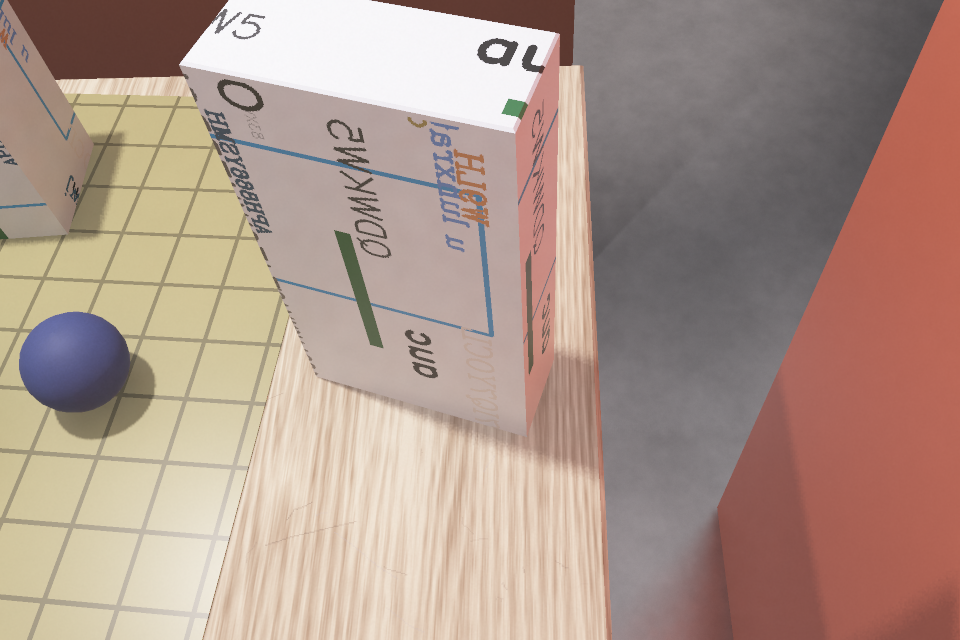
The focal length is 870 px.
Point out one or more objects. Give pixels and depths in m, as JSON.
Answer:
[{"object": "box", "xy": [397, 191], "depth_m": 0.235}]

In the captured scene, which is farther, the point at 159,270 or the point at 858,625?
the point at 858,625

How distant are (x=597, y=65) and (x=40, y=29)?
33.24 inches

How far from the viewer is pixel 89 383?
329 mm

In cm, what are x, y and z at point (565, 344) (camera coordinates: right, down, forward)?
(3.5, 1.0, 35.8)

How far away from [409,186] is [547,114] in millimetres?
41

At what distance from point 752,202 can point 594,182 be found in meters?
0.22

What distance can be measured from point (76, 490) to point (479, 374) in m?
0.16

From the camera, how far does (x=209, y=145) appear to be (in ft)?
1.42

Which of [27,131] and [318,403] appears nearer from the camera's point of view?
[318,403]

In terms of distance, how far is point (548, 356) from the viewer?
0.34 meters

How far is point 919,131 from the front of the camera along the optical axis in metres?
0.45

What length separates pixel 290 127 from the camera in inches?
8.96

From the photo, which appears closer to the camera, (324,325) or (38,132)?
(324,325)

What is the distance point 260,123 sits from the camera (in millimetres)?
231

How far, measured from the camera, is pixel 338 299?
11.64 inches

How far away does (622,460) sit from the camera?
3.349 feet

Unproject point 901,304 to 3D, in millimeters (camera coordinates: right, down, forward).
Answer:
(232, -9, 478)
